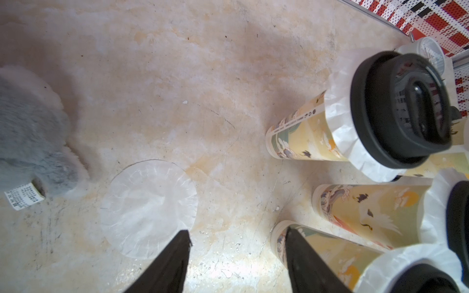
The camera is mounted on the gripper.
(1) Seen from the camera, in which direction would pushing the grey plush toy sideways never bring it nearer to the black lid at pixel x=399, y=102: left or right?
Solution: left
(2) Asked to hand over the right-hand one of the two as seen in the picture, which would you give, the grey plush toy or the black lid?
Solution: the black lid
